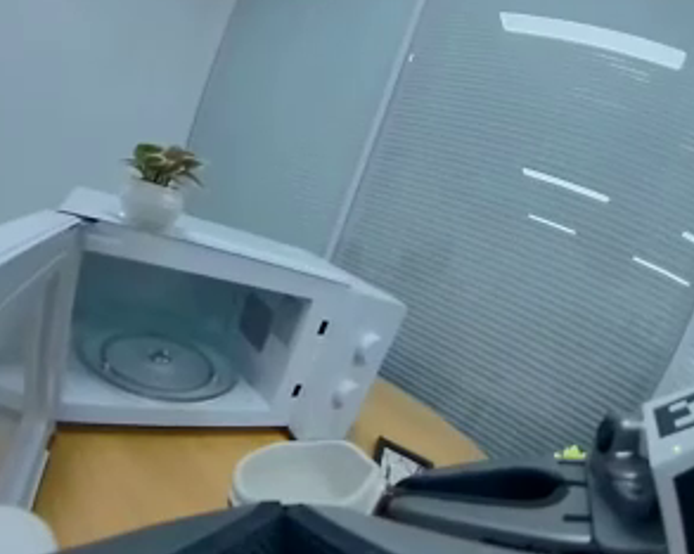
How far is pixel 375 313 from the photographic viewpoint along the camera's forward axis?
0.49 meters

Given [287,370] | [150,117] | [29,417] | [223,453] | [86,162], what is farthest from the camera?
[150,117]

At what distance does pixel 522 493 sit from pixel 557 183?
1022mm

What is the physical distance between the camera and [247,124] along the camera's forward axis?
5.275ft

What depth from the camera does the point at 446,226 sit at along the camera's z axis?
1.12m

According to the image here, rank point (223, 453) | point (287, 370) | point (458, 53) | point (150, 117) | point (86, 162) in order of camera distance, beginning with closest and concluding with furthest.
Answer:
point (223, 453)
point (287, 370)
point (458, 53)
point (86, 162)
point (150, 117)

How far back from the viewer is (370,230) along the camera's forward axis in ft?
4.10

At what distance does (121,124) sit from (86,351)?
1.67 metres

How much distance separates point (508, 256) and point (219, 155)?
1.40 metres

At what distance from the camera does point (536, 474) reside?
179 millimetres

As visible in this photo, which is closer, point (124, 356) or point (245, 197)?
point (124, 356)

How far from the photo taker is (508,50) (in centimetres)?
107.2

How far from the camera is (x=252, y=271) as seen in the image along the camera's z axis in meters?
0.39

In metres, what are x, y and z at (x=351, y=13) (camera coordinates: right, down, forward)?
(0.053, -1.118, 1.376)

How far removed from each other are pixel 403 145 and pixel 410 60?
338 mm

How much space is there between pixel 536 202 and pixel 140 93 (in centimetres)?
184.8

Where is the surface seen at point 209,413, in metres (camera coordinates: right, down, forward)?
(-0.178, 0.178, 0.421)

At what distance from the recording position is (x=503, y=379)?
99.3 centimetres

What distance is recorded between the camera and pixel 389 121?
1.25 meters

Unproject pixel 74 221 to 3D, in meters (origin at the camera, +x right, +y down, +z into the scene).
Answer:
(-0.219, -0.052, 0.242)

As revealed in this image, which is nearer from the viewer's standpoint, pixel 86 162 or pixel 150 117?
pixel 86 162

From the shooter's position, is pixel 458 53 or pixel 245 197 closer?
pixel 458 53

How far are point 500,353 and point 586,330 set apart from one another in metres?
0.24
